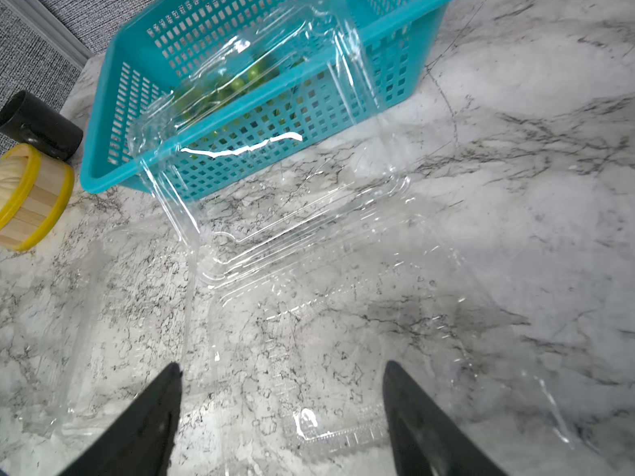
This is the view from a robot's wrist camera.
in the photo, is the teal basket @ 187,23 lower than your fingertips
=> No
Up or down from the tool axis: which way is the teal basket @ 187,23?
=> Up
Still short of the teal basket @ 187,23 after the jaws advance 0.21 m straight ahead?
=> Yes
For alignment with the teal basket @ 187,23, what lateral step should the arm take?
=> 12.7 cm to the left
